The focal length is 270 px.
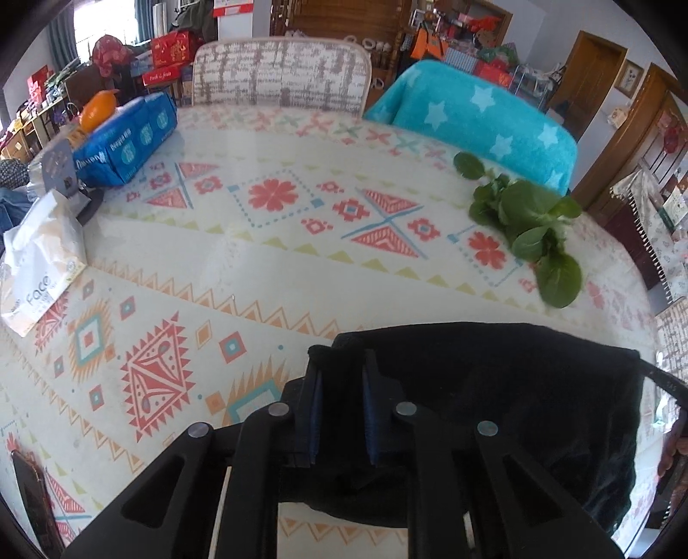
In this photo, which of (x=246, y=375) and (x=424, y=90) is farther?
(x=424, y=90)

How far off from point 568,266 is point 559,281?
3.0 cm

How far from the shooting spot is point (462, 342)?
145mm

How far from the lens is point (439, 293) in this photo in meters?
0.232

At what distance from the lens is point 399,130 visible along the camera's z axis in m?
0.382

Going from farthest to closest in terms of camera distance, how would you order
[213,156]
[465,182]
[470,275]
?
1. [465,182]
2. [213,156]
3. [470,275]

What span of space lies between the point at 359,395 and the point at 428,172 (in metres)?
0.314

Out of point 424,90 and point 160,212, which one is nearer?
point 160,212

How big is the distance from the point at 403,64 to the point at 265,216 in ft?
8.049

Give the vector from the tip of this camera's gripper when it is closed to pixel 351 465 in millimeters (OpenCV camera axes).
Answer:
(5, 48, -25)

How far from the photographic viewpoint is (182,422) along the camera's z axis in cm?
14.9

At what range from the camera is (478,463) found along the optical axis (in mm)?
54

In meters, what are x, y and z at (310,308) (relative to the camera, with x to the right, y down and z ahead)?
(-0.025, 0.015, 0.208)

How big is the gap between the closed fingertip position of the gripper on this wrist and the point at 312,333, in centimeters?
7.2

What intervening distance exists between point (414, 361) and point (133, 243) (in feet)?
0.934

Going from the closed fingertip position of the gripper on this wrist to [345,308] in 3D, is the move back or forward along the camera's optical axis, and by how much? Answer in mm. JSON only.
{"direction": "forward", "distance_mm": 82}

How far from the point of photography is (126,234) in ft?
0.708

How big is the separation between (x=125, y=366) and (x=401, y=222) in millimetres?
298

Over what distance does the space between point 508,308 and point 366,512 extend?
0.231m

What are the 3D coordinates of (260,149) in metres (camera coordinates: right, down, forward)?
(-0.108, -0.184, 0.304)

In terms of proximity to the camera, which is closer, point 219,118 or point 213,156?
point 213,156

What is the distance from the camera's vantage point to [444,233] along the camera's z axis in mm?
270

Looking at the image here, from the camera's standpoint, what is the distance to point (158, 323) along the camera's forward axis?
0.593 ft

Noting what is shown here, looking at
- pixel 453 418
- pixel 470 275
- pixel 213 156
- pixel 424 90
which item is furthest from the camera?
pixel 424 90

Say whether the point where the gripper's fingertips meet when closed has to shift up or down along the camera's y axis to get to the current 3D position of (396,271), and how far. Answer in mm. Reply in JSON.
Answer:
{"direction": "up", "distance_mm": 51}

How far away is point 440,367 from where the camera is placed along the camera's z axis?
13.6 centimetres

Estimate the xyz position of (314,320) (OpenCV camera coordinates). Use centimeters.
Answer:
(-2.1, 2.4, 20.4)
